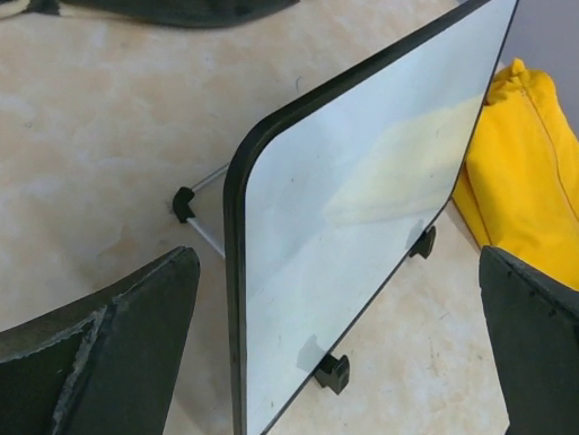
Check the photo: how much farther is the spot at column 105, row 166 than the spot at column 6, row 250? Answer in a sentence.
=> It's 4.6 cm deeper.
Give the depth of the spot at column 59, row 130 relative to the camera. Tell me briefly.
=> 31.9 cm from the camera.
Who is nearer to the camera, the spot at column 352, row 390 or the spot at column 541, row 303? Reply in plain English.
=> The spot at column 541, row 303, by the look of it.
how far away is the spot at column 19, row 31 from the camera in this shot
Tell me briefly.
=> Somewhere near 33.3 cm.
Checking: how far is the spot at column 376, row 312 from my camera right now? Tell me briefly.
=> About 39.3 cm.
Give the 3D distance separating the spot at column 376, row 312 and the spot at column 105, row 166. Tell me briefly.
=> Straight line: 22.8 cm.
